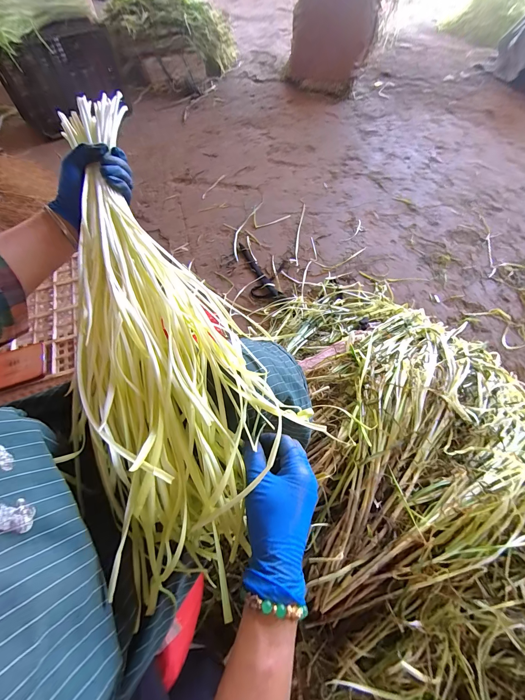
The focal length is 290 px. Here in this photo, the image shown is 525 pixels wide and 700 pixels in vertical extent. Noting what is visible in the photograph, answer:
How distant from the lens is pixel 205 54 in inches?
63.35

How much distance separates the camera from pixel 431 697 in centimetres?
39.5

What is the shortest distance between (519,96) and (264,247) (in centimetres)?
178.7

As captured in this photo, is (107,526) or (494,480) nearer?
(107,526)

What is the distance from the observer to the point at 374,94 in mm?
1619

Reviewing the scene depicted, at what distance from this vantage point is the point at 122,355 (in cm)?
31.0

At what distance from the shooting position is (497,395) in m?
0.580

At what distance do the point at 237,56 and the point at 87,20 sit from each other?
1024 millimetres

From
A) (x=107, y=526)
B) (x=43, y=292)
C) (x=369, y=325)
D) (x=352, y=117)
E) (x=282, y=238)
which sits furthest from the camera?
(x=352, y=117)

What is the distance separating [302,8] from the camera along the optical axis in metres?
1.547

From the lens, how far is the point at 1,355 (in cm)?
50.8

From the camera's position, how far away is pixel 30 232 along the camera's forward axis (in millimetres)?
350

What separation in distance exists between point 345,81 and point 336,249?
52.13 inches

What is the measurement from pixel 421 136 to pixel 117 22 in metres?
1.606

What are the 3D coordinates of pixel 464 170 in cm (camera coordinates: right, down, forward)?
(88.6, -78.7, 125.1)

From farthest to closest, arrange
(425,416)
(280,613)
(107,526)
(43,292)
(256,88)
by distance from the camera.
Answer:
(256,88) > (43,292) > (425,416) > (107,526) > (280,613)

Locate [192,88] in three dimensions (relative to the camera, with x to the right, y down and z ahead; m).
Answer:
(-0.368, -1.384, 1.512)

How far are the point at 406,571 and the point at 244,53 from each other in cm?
277.7

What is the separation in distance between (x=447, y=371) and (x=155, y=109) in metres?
1.861

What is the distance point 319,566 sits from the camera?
44.6 centimetres

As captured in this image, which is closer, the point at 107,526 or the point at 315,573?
the point at 107,526

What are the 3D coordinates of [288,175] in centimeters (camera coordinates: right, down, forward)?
(11.5, -75.8, 124.4)

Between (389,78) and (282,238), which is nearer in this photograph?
(282,238)
